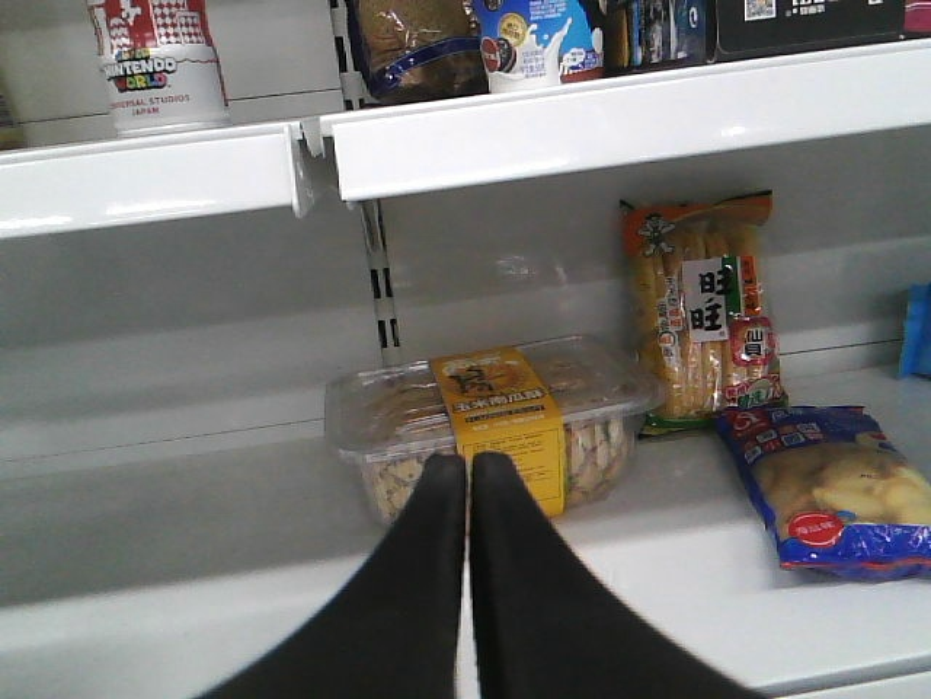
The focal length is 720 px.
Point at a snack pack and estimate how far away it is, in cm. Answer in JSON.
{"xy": [706, 334], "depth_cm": 61.3}
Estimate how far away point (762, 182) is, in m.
0.664
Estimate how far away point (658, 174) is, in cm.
65.1
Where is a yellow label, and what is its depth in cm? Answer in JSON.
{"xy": [502, 411], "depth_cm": 48.7}
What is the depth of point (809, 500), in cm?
45.3
